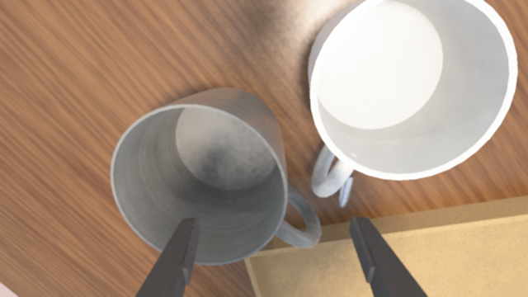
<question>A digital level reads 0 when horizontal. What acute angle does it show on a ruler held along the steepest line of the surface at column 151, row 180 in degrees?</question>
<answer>85</answer>
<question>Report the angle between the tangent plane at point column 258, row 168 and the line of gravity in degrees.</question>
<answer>90</answer>
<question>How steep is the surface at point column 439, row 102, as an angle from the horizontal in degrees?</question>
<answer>90</answer>
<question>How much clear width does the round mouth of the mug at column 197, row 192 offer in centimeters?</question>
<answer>9.7</answer>
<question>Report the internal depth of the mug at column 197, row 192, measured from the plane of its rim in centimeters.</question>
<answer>7.9</answer>
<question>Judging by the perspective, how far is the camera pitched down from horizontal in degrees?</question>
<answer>68</answer>
